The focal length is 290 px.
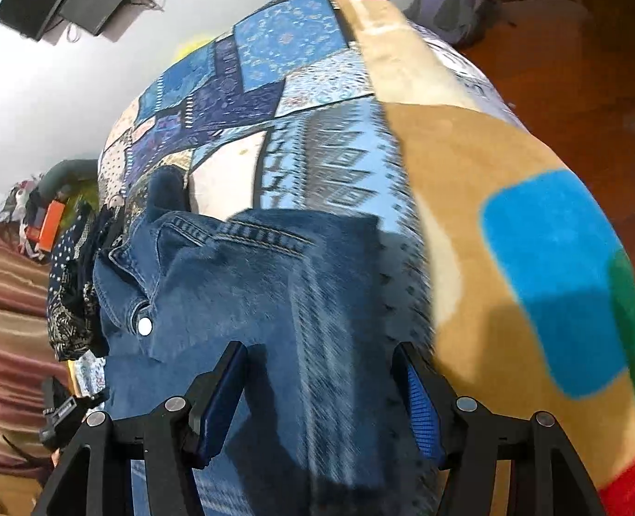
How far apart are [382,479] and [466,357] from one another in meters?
0.058

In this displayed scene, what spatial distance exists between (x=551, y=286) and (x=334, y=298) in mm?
96

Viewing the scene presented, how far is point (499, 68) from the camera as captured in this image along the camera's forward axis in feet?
2.342

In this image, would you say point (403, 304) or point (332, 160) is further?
point (332, 160)

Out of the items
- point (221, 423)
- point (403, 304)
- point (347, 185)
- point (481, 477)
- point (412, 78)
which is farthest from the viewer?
point (412, 78)

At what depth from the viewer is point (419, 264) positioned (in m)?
0.117

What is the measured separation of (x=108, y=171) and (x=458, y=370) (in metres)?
0.730

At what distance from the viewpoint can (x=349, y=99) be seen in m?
0.293

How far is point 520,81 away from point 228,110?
96.8cm

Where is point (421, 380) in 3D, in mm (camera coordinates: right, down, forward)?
(34, 40, 83)

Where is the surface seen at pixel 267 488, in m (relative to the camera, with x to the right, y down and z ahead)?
(-0.020, 0.093, 0.086)

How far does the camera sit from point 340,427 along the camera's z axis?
8.9 centimetres

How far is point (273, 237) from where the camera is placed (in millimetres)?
135

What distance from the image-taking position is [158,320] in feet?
0.660

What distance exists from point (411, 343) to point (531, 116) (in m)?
0.945

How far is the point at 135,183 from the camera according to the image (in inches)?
13.21

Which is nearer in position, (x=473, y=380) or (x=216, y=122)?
(x=473, y=380)

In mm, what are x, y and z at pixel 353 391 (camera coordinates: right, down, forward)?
(13, 48, 93)

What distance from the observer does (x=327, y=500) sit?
7.7cm

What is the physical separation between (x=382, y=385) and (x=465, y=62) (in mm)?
513

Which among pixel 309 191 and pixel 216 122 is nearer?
pixel 309 191

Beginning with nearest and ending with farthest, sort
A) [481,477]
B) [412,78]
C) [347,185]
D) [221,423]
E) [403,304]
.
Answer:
[481,477] < [221,423] < [403,304] < [347,185] < [412,78]

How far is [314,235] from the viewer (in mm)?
127
